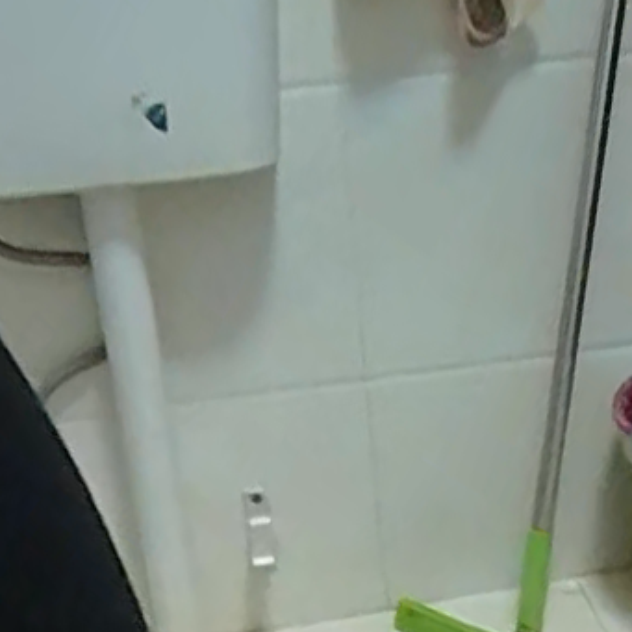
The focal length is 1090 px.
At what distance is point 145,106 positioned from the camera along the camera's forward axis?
0.88 meters

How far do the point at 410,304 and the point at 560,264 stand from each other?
156mm

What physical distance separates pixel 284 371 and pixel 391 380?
0.11 meters

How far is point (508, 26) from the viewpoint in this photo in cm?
94.5

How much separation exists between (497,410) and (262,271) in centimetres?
27.3

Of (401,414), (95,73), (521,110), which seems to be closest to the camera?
(95,73)

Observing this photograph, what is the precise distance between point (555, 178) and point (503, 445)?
0.27 m

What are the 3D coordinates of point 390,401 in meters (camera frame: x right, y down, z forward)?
(0.075, 0.086, 1.103)

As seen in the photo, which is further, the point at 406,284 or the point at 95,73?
the point at 406,284

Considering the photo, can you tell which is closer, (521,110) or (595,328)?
(521,110)

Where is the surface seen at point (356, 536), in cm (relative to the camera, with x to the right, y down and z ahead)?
(4.3, 23.1, 114.2)

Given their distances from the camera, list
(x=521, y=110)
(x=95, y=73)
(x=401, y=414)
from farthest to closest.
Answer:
(x=401, y=414), (x=521, y=110), (x=95, y=73)

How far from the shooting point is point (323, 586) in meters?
1.14

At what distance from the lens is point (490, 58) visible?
3.237 feet

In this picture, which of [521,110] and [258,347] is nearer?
[521,110]

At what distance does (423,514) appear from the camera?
1.12 metres

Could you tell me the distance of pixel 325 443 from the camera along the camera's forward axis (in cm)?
113.6

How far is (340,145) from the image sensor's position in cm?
102.8

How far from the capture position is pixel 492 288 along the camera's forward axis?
1.07 meters

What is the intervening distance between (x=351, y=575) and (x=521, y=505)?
19.6cm

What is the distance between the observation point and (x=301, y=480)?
115.1cm

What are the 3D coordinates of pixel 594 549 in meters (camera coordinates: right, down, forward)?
(0.332, 0.279, 1.289)

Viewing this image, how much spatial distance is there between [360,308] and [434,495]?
0.683 feet
